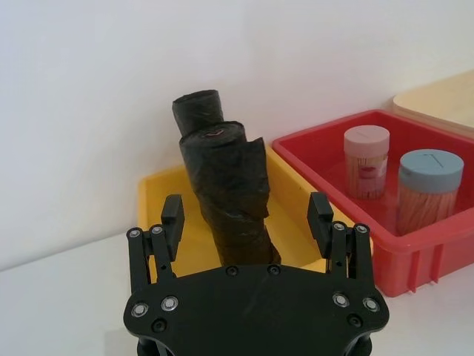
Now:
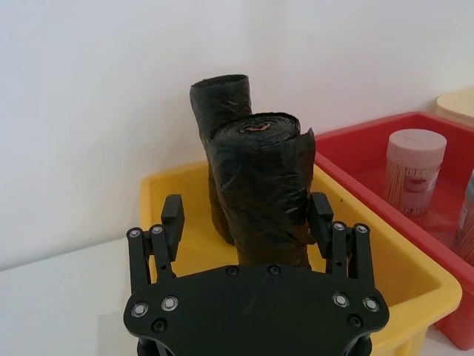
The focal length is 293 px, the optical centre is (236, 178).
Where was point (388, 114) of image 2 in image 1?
[351, 113]
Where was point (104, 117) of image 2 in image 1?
[104, 130]
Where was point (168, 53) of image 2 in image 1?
[154, 74]
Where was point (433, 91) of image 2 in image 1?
[389, 91]
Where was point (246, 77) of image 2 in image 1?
[216, 92]
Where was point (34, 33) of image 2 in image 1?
[44, 66]
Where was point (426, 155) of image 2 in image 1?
[373, 147]
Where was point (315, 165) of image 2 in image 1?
[282, 161]
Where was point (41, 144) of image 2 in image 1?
[53, 156]
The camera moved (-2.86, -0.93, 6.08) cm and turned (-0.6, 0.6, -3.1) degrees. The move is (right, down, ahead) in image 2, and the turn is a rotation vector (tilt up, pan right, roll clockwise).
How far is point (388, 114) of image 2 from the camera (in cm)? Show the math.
Same point in image 1: (351, 113)
Lens distortion: small
With the camera's turn undone = (351, 113) rotated by (0.6, -0.6, 3.1) degrees = (351, 116)
Disparity in x = 351 - 388 = -37 px
Pixels from centre = 351 - 236 = 115 px
Depth = (focal length × move right - pixels from centre × move ahead) / disparity = (293 × (-2.86) - 115 × 6.08) / (-37) = (-837.98 - 699.2) / (-37) = -1537.18 / (-37) = 41.5 cm
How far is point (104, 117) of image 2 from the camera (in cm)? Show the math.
Same point in image 1: (104, 130)
Lens distortion: small
With the camera's turn undone = (104, 130) rotated by (0.6, -0.6, 3.1) degrees = (103, 119)
Disparity in y = 119 - 117 = 2 px, too small to triangulate
Estimated depth ≈ 32.6 cm
